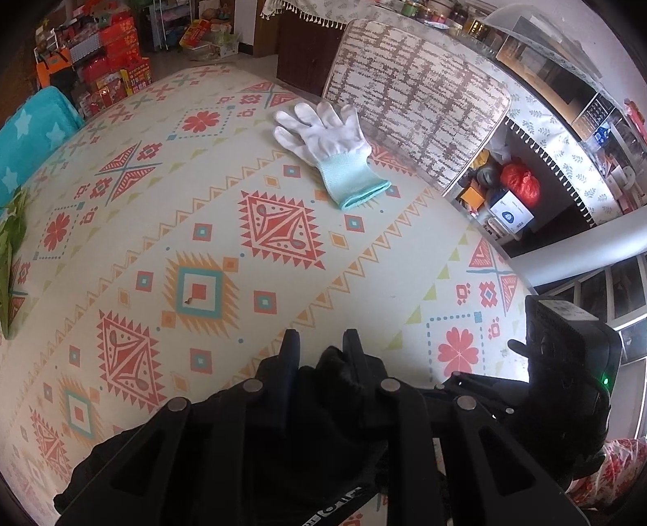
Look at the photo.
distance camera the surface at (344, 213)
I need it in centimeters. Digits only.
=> 25.0
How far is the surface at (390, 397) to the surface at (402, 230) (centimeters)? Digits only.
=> 21.1
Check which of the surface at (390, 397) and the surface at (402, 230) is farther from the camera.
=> surface at (402, 230)
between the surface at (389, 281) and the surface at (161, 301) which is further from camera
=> surface at (389, 281)
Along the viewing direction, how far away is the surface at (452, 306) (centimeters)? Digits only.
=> 23.0
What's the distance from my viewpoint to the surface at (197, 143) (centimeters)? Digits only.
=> 25.9
